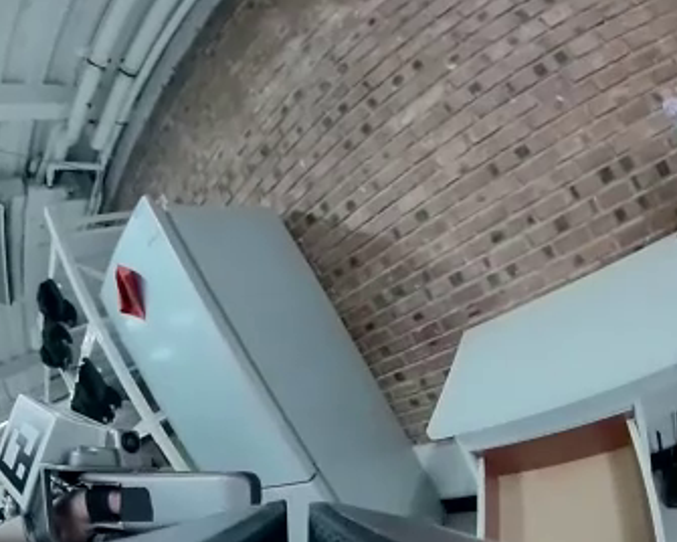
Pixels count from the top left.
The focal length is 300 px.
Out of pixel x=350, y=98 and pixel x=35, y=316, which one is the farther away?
Pixel x=35, y=316
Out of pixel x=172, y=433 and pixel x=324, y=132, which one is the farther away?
Pixel x=324, y=132
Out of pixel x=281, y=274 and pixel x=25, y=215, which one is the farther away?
Pixel x=25, y=215
